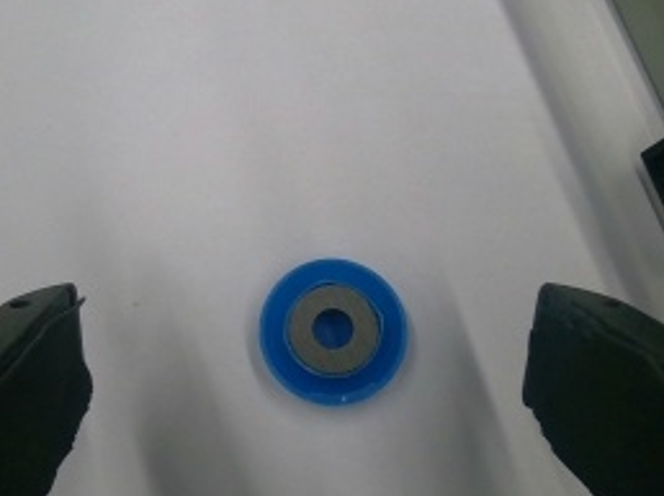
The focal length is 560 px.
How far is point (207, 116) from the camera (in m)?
0.131
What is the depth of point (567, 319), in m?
0.081
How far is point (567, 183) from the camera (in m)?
0.120
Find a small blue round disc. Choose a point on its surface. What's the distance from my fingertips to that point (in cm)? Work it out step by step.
Where the fingertips would meet: at (298, 310), depth ≈ 11.2 cm
Small blue round disc: at (333, 322), depth ≈ 11.2 cm
Forward = object depth − fingertip depth = 11.2 − 11.2 = 0.0 cm
Right of the fingertips ≈ 0.7 cm
Down from the fingertips ≈ 0.3 cm
Total distance = √(forward² + right² + down²) = √(0.0² + 0.7² + 0.3²) = 0.8 cm
